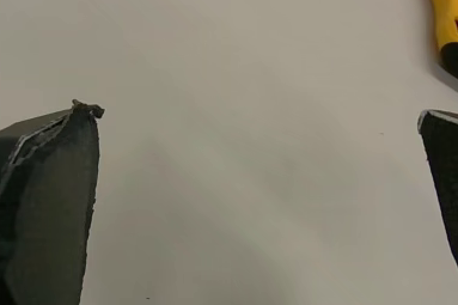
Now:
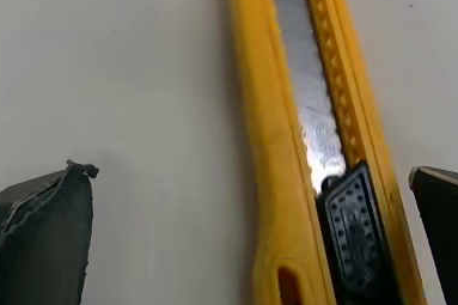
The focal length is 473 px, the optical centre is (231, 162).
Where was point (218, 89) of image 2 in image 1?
[423, 20]
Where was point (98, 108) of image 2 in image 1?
[358, 18]
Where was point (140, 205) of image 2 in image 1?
[390, 60]
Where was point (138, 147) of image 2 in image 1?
[383, 37]
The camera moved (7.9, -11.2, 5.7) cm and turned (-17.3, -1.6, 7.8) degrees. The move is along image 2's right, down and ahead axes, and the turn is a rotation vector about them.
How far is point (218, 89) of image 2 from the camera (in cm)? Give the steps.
In image 1: (423, 20)
Lens distortion: small
Corrected for the turn = (423, 20) rotated by (17.3, 1.6, -7.8) degrees = (436, -193)
Disparity in y = -193 - 89 = -282 px
Pixels from centre = -193 - 162 = -355 px
Depth = (focal length * move down - pixels from centre * move ahead) / disparity = (473 * (-11.2) - (-355) * 5.7) / (-282) = (-5297.6 - (-2023.5)) / (-282) = -3274.1 / (-282) = 11.6 cm
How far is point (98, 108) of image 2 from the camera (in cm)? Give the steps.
In image 1: (358, 18)
Lens distortion: small
Corrected for the turn = (358, 18) rotated by (17.3, 1.6, -7.8) degrees = (359, -183)
Disparity in y = -183 - 108 = -291 px
Pixels from centre = -183 - 162 = -345 px
Depth = (focal length * move down - pixels from centre * move ahead) / disparity = (473 * (-11.2) - (-345) * 5.7) / (-291) = (-5297.6 - (-1966.5)) / (-291) = -3331.1 / (-291) = 11.4 cm
